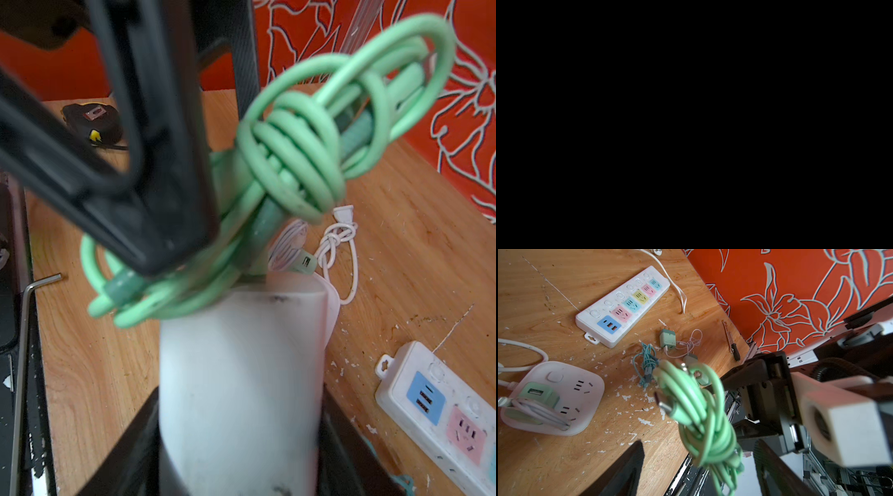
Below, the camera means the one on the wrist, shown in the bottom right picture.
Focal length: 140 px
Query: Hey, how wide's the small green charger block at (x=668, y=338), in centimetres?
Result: I'd put it at 4.5 centimetres.
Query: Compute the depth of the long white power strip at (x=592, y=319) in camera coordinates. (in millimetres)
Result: That's 282 millimetres.
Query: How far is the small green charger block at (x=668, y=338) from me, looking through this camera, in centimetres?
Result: I'd say 38.7 centimetres.
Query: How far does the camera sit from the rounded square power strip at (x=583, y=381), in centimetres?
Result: Depth: 23.8 centimetres.
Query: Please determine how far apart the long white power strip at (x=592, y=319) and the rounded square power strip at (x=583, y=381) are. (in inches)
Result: It comes to 4.9 inches.
